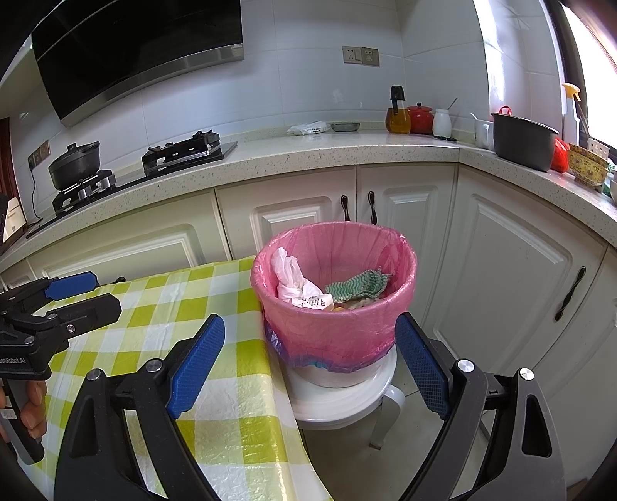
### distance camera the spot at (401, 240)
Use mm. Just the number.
355

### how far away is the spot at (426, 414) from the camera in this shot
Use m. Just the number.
0.643

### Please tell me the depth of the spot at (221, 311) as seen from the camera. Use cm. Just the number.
36.0

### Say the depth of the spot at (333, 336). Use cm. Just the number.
26.7

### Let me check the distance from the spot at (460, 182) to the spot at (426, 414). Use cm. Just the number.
78.3

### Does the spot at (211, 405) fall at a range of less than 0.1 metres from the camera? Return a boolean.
false

